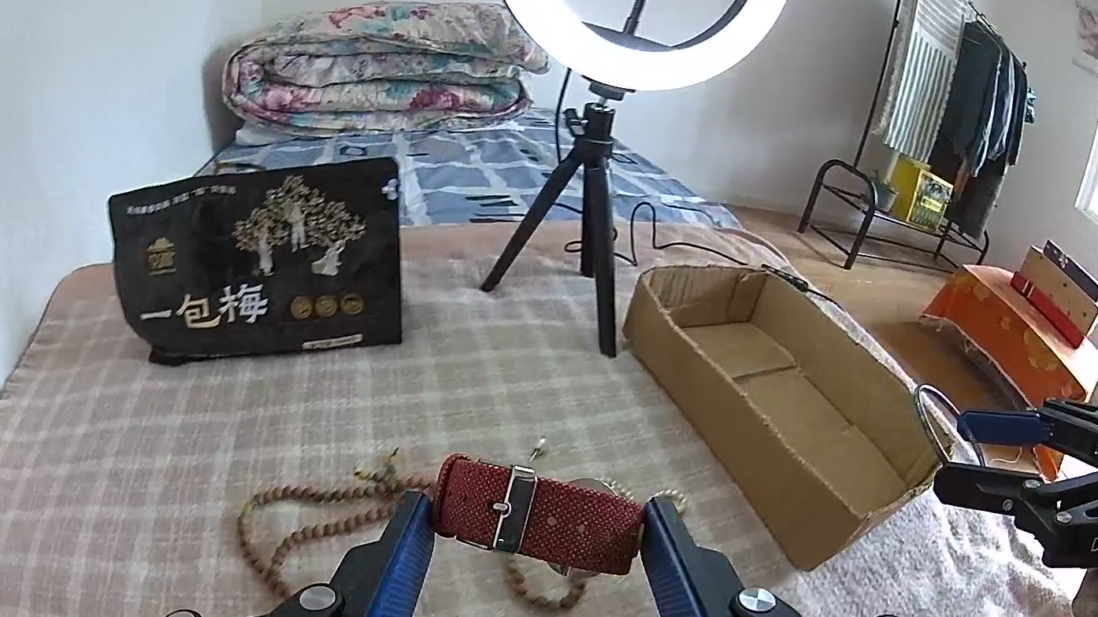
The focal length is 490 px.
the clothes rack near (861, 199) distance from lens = 1611mm
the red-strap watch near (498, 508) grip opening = 19mm
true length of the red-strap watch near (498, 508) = 49mm
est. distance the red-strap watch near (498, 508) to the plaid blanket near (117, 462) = 307mm
